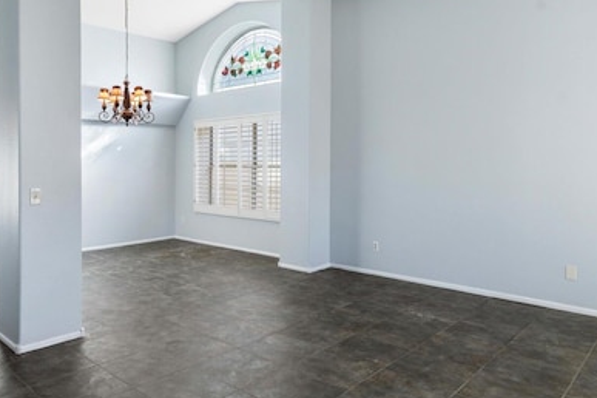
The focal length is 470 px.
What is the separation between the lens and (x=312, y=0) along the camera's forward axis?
5.79 m

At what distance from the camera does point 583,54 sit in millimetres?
4736

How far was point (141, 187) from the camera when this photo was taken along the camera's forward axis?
773cm

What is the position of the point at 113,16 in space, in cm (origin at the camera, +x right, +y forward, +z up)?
(-278, 663, 275)

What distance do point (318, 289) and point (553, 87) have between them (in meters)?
3.04

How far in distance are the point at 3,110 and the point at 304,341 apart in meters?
2.92

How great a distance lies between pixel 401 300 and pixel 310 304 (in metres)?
0.96

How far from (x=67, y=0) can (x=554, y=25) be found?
443cm

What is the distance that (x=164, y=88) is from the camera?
26.5ft

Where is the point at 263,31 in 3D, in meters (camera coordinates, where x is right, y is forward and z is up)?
(-0.57, 7.24, 2.61)

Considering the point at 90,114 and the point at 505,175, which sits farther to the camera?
the point at 90,114

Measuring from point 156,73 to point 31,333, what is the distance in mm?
5669

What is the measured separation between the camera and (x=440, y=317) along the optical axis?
15.0 feet

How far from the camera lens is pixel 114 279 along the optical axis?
5354 mm

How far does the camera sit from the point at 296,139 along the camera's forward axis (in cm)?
600

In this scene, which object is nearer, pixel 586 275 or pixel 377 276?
pixel 586 275

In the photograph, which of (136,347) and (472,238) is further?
(472,238)

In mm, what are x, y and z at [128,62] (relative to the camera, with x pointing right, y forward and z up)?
(-2821, 7413, 2268)

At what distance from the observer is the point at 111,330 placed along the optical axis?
12.4 feet

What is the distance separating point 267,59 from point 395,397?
17.8ft

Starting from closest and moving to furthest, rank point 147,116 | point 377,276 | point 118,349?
point 118,349
point 377,276
point 147,116

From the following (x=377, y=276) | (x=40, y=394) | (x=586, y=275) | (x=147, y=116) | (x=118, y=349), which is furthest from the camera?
(x=147, y=116)

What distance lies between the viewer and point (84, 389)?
2782mm
